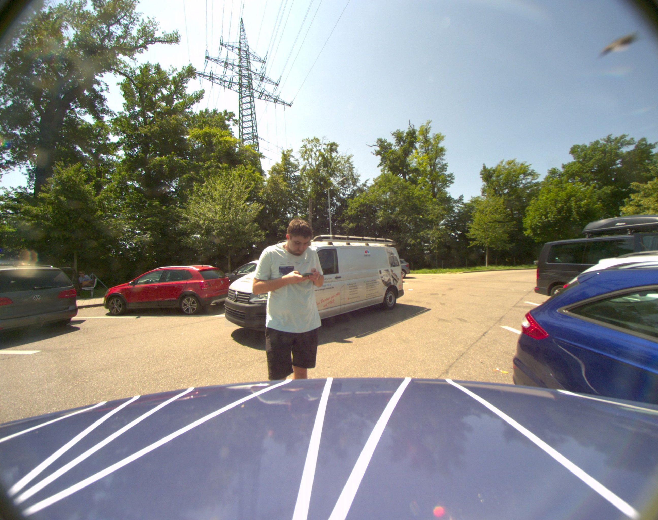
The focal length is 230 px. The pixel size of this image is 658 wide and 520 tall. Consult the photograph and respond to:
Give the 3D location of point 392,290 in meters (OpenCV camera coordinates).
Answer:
(1.88, 0.84, 6.97)

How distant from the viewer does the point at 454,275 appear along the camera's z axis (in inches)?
762

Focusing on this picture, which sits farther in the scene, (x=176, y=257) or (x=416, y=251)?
(x=416, y=251)

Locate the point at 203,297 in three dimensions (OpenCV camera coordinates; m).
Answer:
(-3.77, 1.04, 6.89)

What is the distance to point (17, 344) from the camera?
5.15 metres

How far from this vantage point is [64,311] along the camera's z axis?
222 inches

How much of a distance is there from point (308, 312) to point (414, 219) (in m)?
27.0

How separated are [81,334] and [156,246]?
1676cm

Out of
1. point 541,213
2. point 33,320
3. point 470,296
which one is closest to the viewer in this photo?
point 33,320

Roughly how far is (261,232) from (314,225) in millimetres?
9542

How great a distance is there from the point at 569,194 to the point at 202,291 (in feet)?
114

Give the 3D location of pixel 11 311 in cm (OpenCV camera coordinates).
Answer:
(-666, 101, 483)

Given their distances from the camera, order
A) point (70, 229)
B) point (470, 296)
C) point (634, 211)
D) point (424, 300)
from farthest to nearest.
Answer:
point (634, 211) → point (70, 229) → point (470, 296) → point (424, 300)

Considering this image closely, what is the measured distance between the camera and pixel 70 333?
5903 millimetres

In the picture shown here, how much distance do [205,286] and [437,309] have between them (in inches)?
284

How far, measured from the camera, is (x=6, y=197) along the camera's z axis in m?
18.0

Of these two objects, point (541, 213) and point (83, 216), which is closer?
point (83, 216)

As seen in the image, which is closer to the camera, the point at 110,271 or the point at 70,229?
the point at 70,229

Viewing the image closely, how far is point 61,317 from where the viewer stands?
218 inches

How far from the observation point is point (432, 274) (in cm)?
2083

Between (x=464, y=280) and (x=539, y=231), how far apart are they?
17.1 meters

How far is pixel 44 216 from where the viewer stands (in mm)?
11359

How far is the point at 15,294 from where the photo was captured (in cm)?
518
